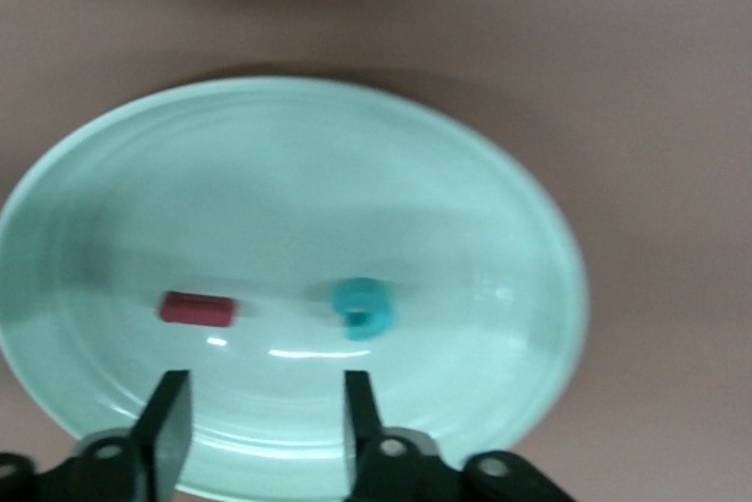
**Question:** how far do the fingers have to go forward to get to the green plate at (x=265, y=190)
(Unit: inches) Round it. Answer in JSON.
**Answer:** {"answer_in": 1}

